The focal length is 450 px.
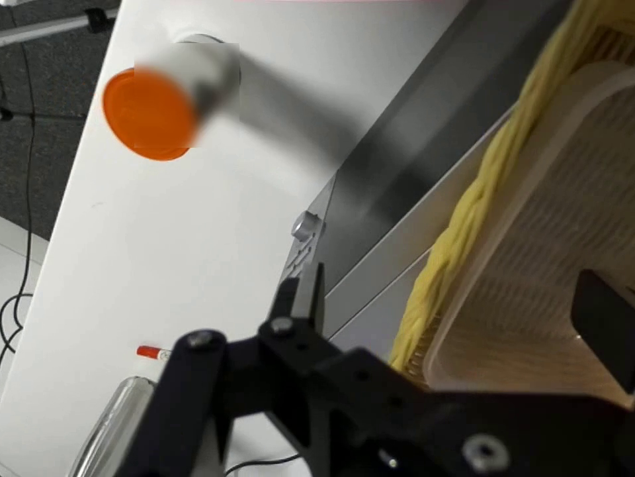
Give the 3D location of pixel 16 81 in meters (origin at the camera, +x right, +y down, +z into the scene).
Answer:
(-1.007, -0.527, 1.580)

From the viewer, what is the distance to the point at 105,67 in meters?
0.50

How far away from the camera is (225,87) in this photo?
44.1cm

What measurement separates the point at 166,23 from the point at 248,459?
33.18 inches

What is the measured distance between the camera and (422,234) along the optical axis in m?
0.25

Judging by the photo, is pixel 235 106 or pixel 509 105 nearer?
pixel 509 105

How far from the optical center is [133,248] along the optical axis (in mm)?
653

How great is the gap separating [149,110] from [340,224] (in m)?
0.18

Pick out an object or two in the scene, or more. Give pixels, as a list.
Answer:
- translucent box (620, 212)

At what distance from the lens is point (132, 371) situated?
0.83 meters

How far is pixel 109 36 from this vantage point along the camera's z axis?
4.666 ft

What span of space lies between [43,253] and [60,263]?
1.48 m

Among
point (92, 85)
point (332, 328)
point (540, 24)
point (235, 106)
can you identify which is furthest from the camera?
point (92, 85)

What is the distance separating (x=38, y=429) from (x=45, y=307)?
0.44 meters

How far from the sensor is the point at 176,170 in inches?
22.10

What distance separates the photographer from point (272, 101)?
0.48 metres

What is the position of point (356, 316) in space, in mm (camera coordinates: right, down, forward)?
(26, 51, 294)

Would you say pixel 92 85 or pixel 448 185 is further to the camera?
pixel 92 85
